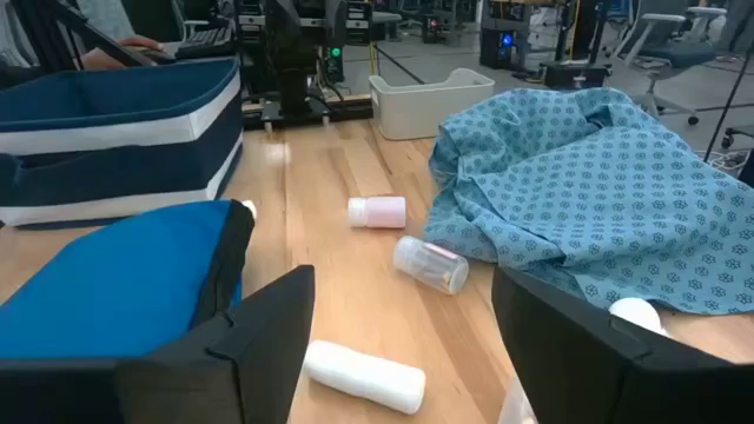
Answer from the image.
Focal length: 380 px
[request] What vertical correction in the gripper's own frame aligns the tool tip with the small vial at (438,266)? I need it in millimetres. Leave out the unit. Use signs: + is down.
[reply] 97
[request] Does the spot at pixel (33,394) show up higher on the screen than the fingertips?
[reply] no
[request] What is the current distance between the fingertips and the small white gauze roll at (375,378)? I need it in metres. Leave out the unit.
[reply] 0.149
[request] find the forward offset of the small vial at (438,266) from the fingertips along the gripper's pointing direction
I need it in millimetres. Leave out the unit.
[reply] 187
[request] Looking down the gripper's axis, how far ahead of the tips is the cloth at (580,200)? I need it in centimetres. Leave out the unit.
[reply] 25.2
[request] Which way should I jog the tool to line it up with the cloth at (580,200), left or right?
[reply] right
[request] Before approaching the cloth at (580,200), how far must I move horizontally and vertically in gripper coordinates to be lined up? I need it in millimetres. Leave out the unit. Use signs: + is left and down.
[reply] -188, 60
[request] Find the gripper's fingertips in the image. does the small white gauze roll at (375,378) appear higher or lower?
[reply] lower
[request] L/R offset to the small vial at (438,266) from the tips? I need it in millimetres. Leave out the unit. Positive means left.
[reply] -43
